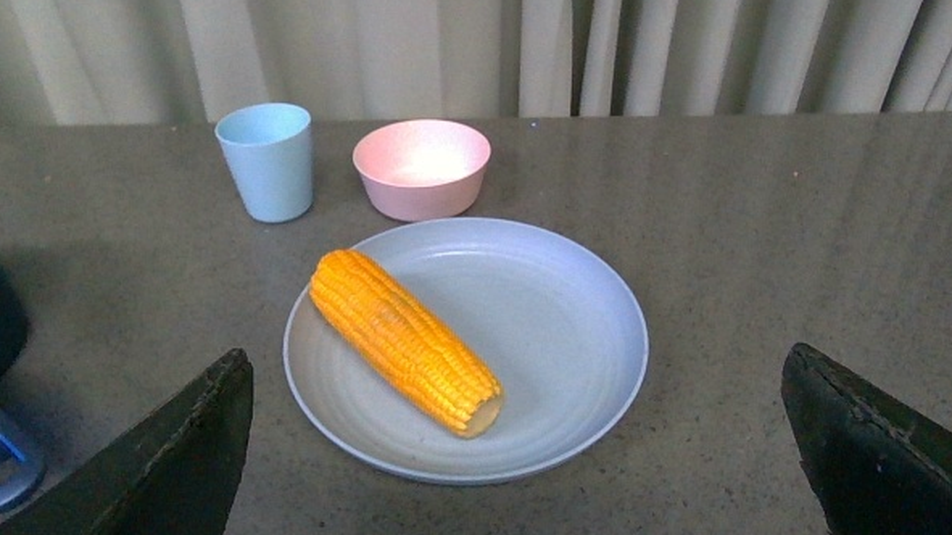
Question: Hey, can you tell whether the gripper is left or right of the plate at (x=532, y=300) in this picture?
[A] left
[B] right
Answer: A

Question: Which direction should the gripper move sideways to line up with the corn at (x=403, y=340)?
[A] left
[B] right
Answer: A

